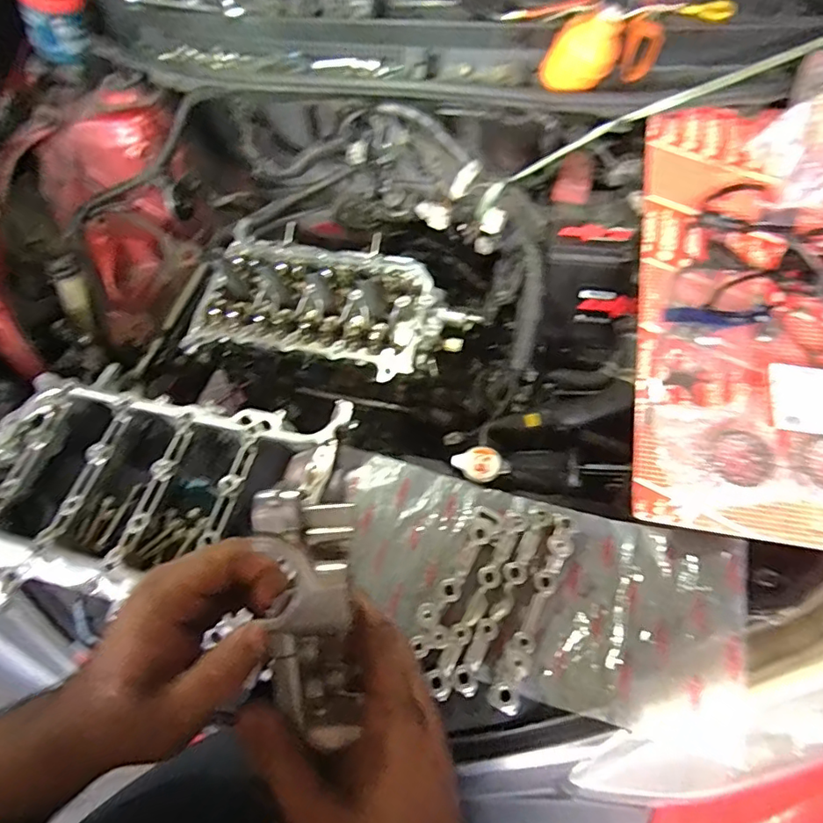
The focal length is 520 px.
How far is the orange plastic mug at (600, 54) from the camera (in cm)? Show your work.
Edge pixels: (539, 63), (663, 42)
Actual size ~ 15.7 cm
Apparent size = sqrt((663 - 539)**2 + (63 - 42)**2) = 126 px
Depth = focal length * actual size / apparent size = 520 * 15.7 / 126 = 64.8 cm
